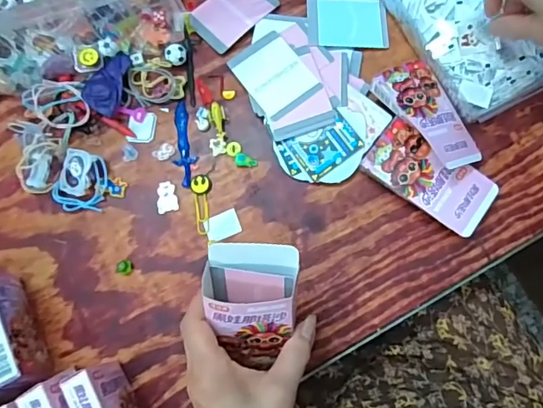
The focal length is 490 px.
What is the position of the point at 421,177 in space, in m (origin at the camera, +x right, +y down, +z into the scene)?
(0.144, -0.026, 0.452)

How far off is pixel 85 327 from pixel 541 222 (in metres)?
0.45

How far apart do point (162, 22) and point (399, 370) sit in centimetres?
44.3

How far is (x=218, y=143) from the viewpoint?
509mm

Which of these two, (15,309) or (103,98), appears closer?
(15,309)

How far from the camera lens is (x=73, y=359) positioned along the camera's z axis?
49.8cm

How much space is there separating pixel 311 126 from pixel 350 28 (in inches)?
4.96

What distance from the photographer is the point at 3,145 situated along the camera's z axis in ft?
1.77

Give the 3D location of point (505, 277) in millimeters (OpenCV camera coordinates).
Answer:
(532, 163, 1069)

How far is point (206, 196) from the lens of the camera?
0.50m

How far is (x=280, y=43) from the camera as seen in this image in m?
0.51

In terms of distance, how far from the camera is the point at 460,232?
0.43m

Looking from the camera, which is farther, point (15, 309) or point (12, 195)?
point (12, 195)

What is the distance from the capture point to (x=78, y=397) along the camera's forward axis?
417mm

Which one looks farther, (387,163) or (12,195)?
(12,195)

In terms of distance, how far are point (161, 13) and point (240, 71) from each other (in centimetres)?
11.4

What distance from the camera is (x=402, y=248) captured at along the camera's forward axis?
0.47 meters

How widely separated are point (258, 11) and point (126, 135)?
195mm

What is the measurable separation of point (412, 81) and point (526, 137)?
13.7 centimetres

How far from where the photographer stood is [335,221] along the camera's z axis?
48.3 centimetres

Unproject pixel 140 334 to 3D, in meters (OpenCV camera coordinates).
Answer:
(-0.116, 0.116, 0.490)
